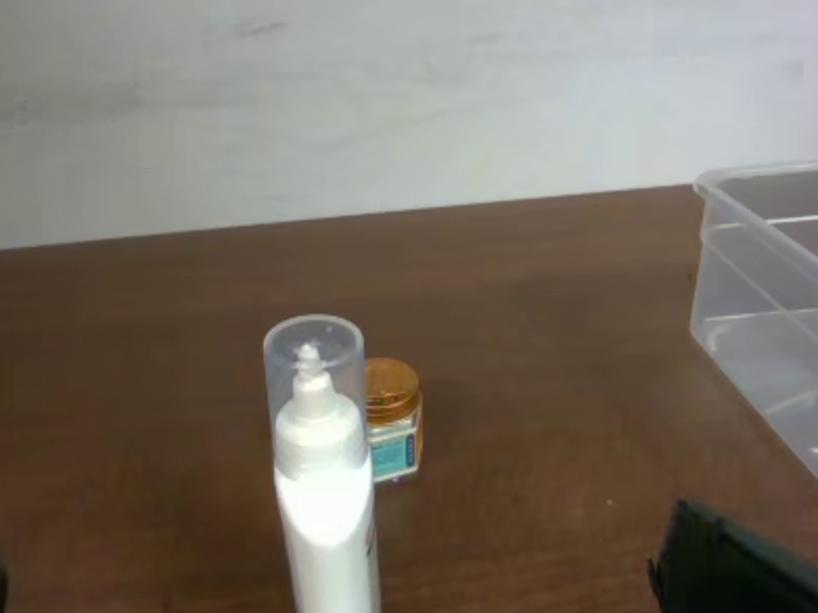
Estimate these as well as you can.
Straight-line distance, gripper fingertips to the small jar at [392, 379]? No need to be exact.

9 inches.

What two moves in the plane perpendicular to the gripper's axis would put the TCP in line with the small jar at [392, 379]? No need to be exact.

Right 1 inch, down 4 inches.

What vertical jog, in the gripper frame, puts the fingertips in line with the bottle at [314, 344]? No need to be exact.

Move the gripper 1 inch down.

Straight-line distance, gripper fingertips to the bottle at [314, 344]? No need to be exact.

4 inches.

